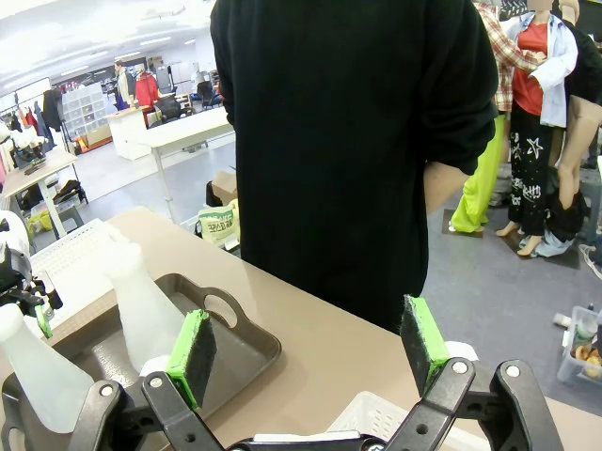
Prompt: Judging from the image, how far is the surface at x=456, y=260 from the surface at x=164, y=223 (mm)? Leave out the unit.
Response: 1658

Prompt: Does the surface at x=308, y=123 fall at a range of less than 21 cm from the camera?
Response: Nope

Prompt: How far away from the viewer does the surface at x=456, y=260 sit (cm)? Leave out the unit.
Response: 186.8

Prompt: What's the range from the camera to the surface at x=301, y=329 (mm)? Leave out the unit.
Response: 465

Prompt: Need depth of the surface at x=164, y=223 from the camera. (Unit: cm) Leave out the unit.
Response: 80.4

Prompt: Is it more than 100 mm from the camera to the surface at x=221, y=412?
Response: Yep

